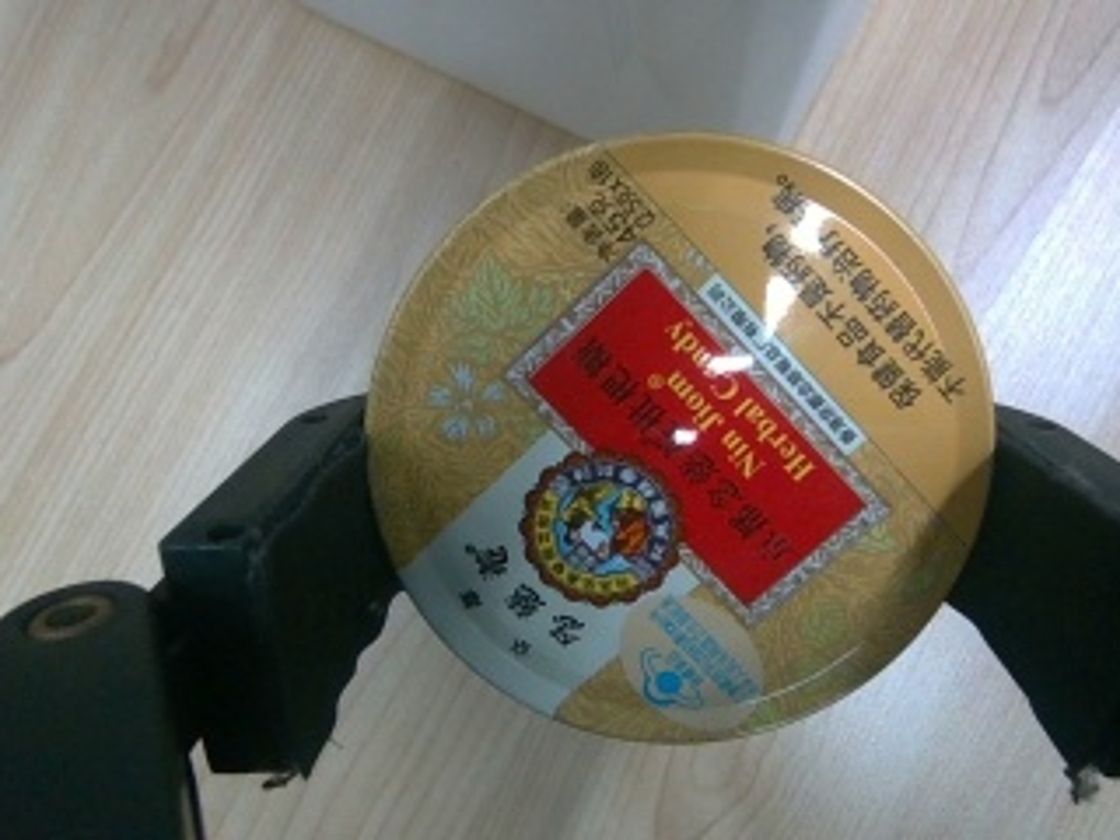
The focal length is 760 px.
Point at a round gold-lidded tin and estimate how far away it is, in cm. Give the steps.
Position in the image: (680, 407)
Edges: (369, 439), (992, 439)
Size in the image = 992 - 369 = 623 px
True size ≈ 6.9 cm
Distance = focal length * true size / size in the image = 760 * 6.9 / 623 = 8.4 cm
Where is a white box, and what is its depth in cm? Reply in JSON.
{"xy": [617, 64], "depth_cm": 14.5}
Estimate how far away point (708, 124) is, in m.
0.152
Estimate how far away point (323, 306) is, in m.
0.210
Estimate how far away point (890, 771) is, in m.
0.190
